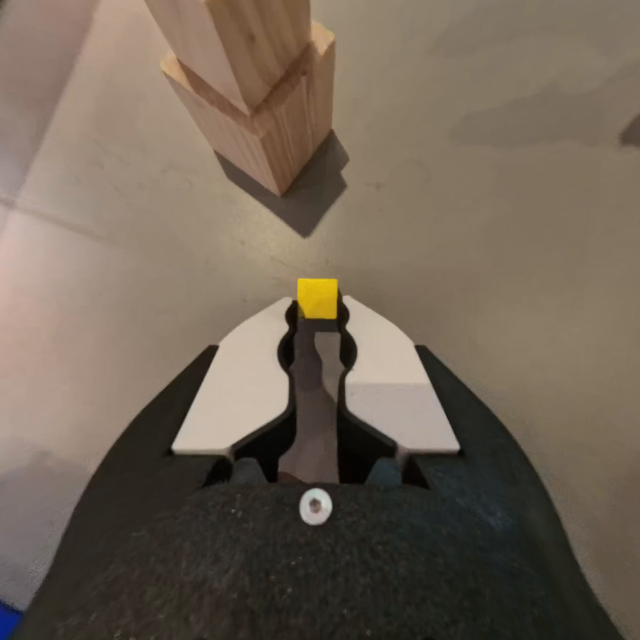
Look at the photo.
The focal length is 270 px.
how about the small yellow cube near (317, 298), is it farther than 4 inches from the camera Yes.
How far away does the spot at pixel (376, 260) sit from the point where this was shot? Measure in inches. Looks like 6.1 inches.
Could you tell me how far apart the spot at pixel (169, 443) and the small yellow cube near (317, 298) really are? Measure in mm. I get 88 millimeters.
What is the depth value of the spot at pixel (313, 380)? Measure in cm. It's roughly 15.5 centimeters from the lens.
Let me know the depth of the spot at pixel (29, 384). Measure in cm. The depth is 16.0 centimeters.
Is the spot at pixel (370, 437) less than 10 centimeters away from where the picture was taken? Yes.
